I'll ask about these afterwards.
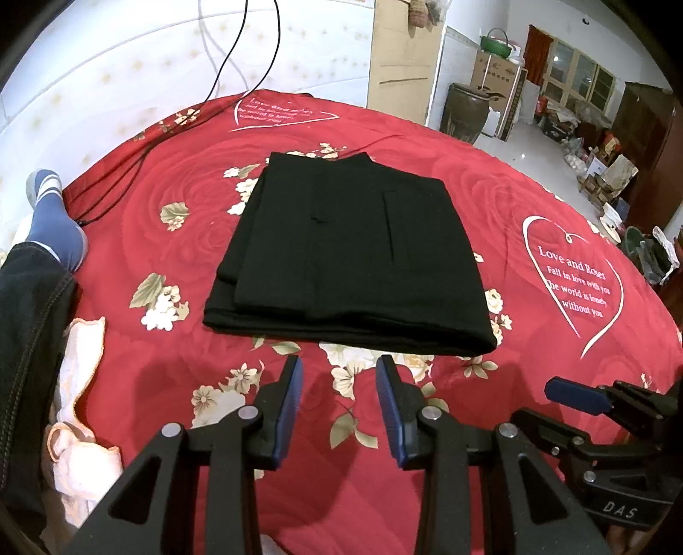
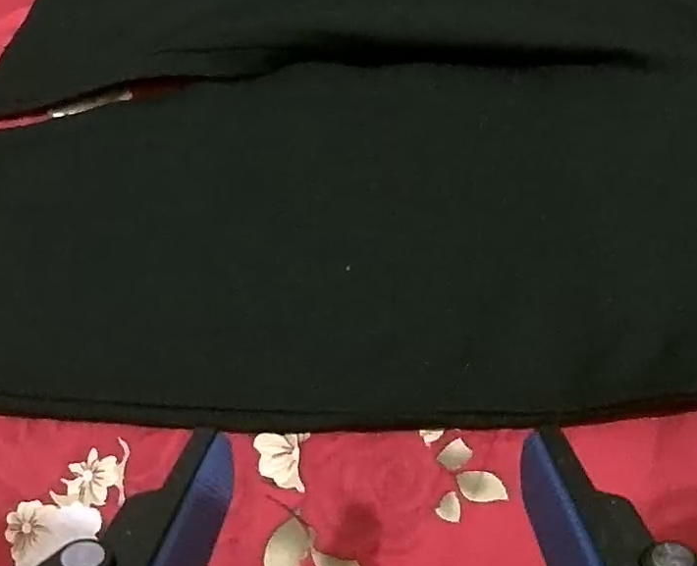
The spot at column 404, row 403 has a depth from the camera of 8.2 inches.
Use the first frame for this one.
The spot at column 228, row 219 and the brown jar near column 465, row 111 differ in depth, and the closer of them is the spot at column 228, row 219.
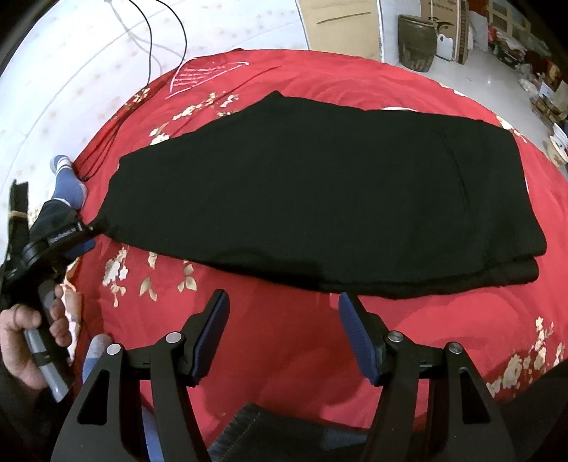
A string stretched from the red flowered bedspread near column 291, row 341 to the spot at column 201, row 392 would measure 3.9 inches.
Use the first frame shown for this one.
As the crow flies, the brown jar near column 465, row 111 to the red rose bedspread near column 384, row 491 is 81.8 inches.
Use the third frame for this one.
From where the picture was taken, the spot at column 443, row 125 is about 6.8 inches away.
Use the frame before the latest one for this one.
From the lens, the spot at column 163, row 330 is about 9.0 inches away.
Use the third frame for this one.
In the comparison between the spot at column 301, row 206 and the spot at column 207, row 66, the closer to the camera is the spot at column 301, row 206.
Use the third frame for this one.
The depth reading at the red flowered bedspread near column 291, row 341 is 6.0 inches.
